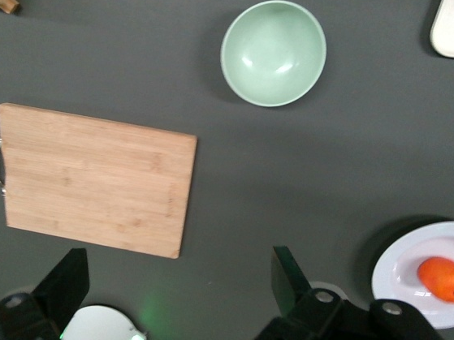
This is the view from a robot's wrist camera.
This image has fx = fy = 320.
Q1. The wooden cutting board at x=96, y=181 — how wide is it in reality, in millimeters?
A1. It's about 327 millimeters across.

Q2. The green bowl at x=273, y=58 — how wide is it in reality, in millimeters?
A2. It's about 136 millimeters across.

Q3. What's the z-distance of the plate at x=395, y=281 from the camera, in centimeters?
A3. Roughly 54.8 centimeters from the viewpoint.

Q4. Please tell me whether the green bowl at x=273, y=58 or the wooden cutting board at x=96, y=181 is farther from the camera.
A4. Looks like the wooden cutting board.

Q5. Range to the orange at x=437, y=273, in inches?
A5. Around 20.4 inches.

